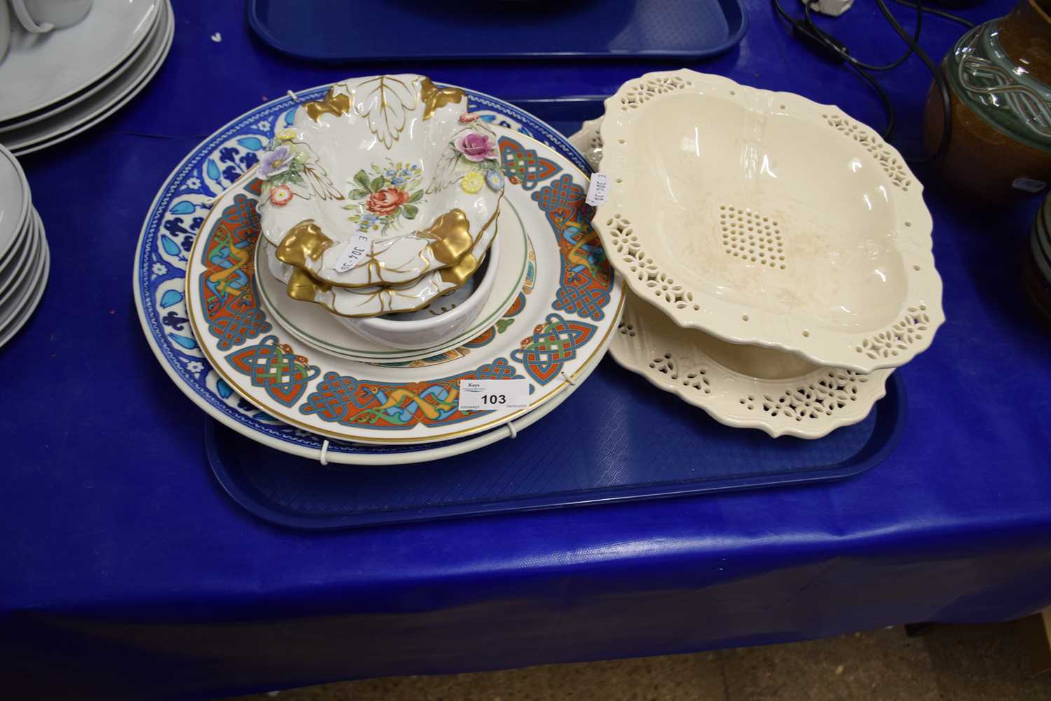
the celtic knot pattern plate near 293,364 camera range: 483 millimetres.
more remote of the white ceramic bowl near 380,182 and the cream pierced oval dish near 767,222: The cream pierced oval dish.
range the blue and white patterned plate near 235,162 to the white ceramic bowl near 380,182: 117 millimetres.
